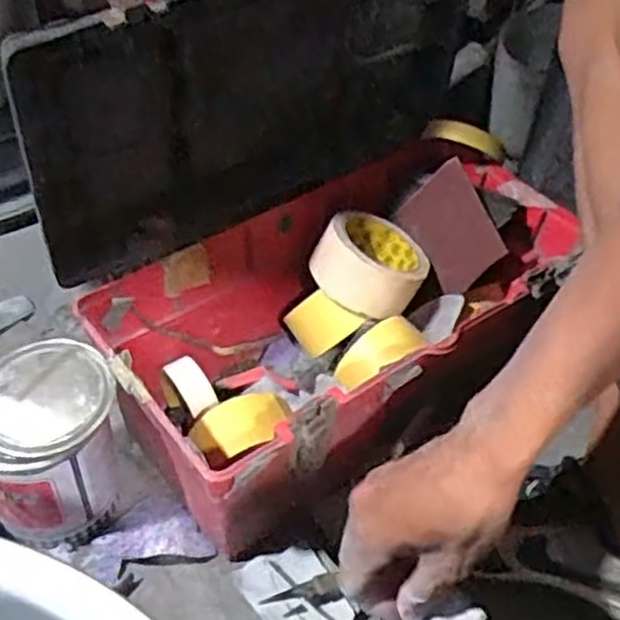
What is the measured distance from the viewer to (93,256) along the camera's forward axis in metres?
0.58

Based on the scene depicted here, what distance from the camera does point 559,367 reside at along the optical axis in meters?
0.39

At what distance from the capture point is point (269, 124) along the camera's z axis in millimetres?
626

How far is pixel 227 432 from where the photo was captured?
0.57m

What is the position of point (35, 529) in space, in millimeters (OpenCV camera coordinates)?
(-208, 166, 567)

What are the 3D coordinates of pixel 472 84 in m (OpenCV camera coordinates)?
(0.193, -0.268, 0.887)

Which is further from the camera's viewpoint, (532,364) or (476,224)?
(476,224)

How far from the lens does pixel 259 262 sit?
67.9cm

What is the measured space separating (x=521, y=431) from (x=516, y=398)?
0.02 m

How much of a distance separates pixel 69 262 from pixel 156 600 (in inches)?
10.37

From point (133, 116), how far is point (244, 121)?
0.11 metres

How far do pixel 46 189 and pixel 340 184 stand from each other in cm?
28.3

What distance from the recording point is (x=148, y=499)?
625 millimetres

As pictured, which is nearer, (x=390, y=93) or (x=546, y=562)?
(x=546, y=562)

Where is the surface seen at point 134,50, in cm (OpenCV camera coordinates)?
(-11.2, -16.6, 47.6)

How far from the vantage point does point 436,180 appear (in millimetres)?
688

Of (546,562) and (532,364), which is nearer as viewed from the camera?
(532,364)

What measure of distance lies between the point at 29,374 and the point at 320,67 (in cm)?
33.7

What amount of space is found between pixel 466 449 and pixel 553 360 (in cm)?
7.2

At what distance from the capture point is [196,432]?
1.947 feet

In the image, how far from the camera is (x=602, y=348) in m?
0.38

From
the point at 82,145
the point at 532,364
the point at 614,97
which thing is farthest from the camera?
the point at 82,145

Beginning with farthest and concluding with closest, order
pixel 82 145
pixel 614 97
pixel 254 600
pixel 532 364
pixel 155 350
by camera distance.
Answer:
1. pixel 155 350
2. pixel 254 600
3. pixel 82 145
4. pixel 614 97
5. pixel 532 364
